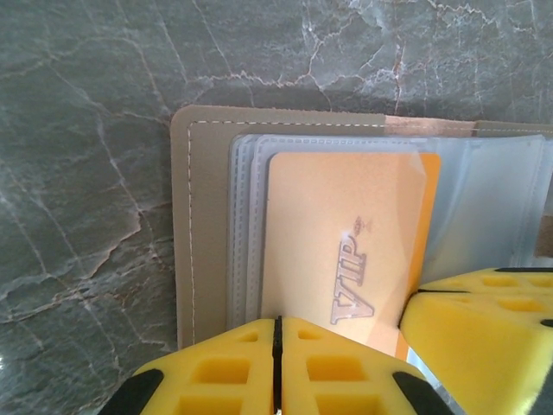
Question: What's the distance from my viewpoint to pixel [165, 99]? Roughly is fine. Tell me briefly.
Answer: Roughly 77 mm.

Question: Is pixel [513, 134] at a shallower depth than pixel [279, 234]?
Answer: no

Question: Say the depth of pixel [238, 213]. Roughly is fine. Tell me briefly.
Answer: Close to 85 mm.

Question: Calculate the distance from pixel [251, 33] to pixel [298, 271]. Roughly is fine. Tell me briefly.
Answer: approx 62 mm

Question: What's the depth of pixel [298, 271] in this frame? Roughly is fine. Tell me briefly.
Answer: 93 mm from the camera.

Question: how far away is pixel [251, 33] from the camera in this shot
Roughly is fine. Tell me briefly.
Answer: It's about 83 mm away.

